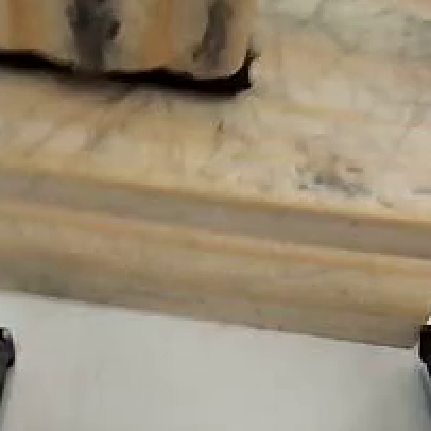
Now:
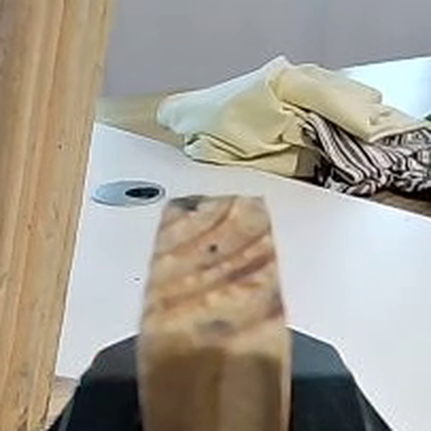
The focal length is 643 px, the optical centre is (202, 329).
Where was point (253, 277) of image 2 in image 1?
moved
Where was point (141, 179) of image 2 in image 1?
out of view
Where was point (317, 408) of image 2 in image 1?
on the gripper
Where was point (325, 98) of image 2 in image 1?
out of view
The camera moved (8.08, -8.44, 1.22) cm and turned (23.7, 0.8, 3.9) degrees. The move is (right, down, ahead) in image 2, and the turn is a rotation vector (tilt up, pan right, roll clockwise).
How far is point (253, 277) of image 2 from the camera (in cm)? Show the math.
In image 1: it moved, so can't triangulate
Depth by eye ~ 6.5 cm
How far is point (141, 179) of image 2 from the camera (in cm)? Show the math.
In image 1: out of view, so can't triangulate
Depth by eye ~ 46.6 cm
